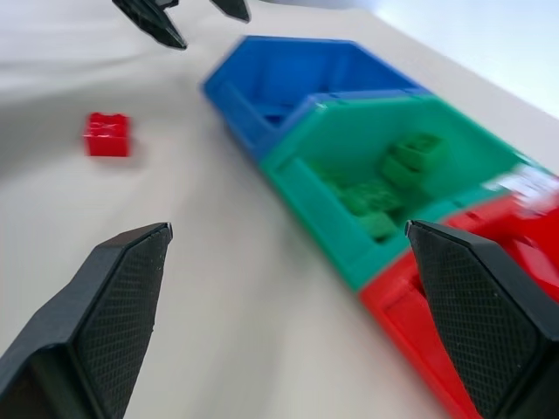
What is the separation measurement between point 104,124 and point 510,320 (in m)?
0.283

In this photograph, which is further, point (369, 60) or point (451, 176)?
point (369, 60)

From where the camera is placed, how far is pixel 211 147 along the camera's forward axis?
1.014 ft

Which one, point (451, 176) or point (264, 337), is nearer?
point (264, 337)

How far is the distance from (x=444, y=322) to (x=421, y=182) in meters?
0.255

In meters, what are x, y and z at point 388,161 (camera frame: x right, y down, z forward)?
(0.103, -0.043, 0.314)

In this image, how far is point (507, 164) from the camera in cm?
26.7

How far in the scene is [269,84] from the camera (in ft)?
1.152

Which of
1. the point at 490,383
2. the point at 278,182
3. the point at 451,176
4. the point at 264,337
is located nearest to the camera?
the point at 490,383

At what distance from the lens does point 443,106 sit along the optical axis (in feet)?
0.995

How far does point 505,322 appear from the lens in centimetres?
6.2

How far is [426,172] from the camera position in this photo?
309mm

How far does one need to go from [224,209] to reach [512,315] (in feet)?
0.696

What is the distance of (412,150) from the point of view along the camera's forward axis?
0.300 m

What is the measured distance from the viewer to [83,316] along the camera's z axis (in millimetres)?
58

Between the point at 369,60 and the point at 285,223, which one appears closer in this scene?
the point at 285,223

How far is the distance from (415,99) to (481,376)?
27.8 cm

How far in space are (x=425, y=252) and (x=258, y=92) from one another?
11.56 inches

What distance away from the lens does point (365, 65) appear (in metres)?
0.359

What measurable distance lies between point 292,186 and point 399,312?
0.355 ft

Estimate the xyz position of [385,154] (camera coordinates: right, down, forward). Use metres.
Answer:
(0.103, -0.049, 0.321)

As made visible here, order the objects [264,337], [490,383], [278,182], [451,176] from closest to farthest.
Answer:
[490,383]
[264,337]
[278,182]
[451,176]

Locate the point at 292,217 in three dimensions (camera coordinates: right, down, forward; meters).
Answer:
(0.013, 0.008, 0.265)
